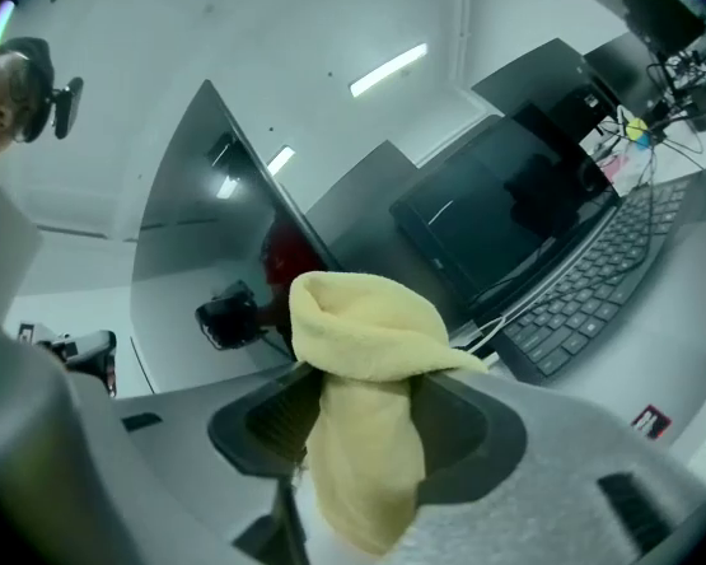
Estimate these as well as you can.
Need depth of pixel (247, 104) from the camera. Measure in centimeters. 161.7
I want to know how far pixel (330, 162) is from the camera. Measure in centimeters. 315.1
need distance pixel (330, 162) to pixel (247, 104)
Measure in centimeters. 177.0
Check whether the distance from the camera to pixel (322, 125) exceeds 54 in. yes
